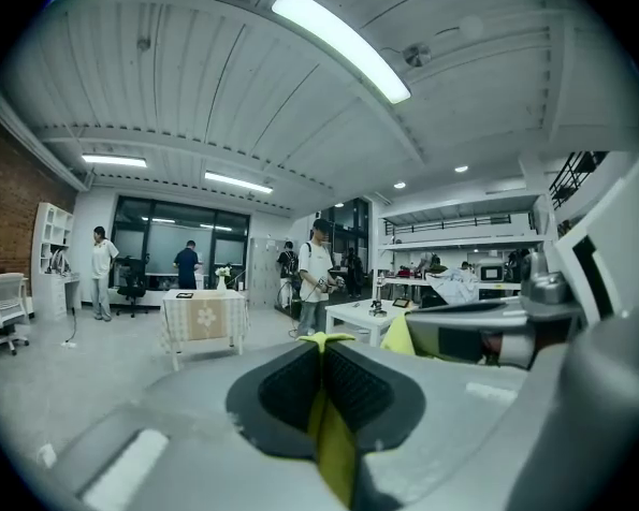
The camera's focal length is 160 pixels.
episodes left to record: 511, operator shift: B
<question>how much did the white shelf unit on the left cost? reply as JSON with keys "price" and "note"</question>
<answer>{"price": null, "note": "can't tell the price from a photo"}</answer>
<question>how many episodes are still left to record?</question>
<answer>There are 511 episodes left to record.</answer>
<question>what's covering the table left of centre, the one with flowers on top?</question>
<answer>It's a checked tablecloth with a white flower design on the front.</answer>
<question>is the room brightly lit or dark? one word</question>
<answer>Bright</answer>
<question>depth check: the small table located at 204,317 vs the point at 199,204, which is farther</question>
<answer>The point at 199,204</answer>
